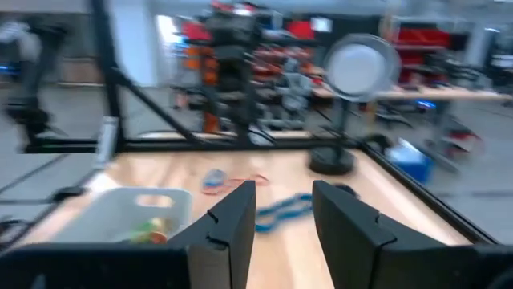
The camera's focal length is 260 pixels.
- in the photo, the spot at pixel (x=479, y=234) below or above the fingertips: below
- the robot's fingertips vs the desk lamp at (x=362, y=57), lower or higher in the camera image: lower
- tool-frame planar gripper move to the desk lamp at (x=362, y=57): right: 18 cm and up: 4 cm
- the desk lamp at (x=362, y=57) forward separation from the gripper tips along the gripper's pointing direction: 40 cm
